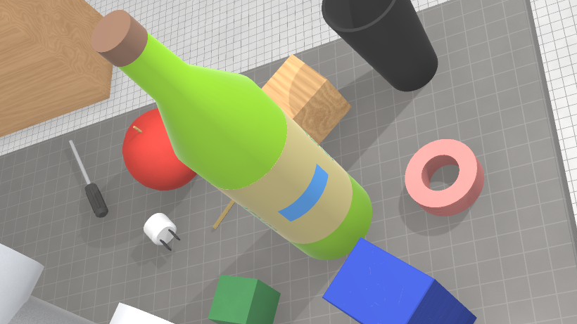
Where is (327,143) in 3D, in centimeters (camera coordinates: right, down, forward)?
(3.6, -1.7, 77.6)

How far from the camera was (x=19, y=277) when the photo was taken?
41.4 cm

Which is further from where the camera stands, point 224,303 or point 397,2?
point 224,303

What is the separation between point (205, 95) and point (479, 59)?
289 mm

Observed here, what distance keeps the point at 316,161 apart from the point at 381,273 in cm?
10.4

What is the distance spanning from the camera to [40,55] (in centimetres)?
206.3

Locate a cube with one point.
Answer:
[244,305]

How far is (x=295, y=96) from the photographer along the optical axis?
2.451 ft

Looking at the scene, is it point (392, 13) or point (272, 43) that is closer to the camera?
point (392, 13)

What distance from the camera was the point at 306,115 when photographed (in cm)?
74.7

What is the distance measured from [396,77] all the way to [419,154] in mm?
76

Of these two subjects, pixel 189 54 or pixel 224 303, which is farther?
pixel 189 54

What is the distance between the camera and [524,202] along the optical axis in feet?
2.154

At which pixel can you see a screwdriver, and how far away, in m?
(91, 190), 0.883 m

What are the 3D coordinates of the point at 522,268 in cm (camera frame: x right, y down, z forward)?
(17.5, 8.0, 63.4)

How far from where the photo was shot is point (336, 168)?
26.55 inches

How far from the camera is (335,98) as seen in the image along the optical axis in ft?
2.491

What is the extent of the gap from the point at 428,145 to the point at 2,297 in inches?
15.53

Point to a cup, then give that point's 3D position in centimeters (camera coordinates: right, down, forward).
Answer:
(385, 36), at (7.7, -10.0, 67.5)

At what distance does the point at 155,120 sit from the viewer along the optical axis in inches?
31.28
